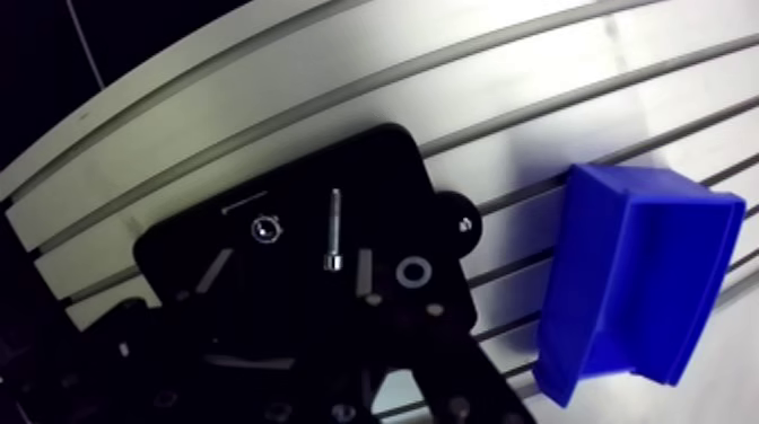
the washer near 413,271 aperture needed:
2 cm
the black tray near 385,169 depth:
25 cm
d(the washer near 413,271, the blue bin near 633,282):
18 cm
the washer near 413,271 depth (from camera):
28 cm
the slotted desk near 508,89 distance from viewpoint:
24 cm
